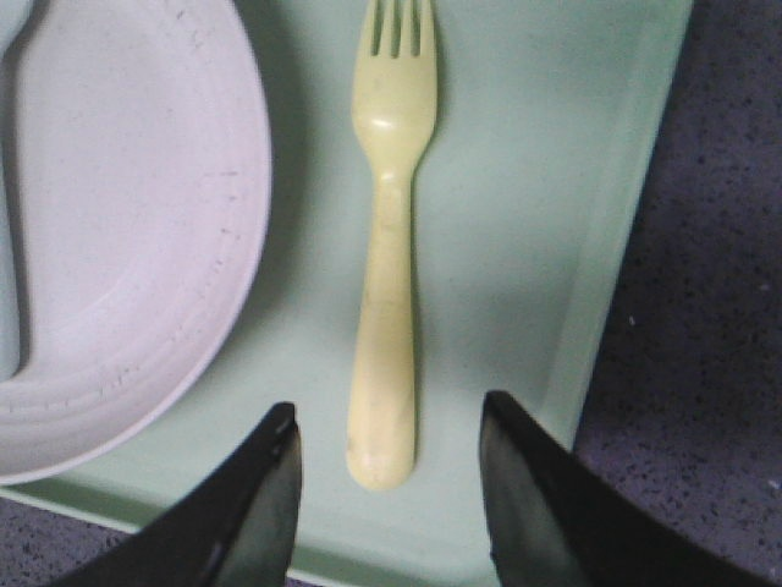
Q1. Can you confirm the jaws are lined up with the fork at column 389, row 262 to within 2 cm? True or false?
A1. true

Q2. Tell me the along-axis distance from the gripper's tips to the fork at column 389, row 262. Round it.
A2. 0.08 m.

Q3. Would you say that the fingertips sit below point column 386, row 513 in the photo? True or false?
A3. False.

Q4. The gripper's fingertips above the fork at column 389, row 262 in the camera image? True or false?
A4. False.

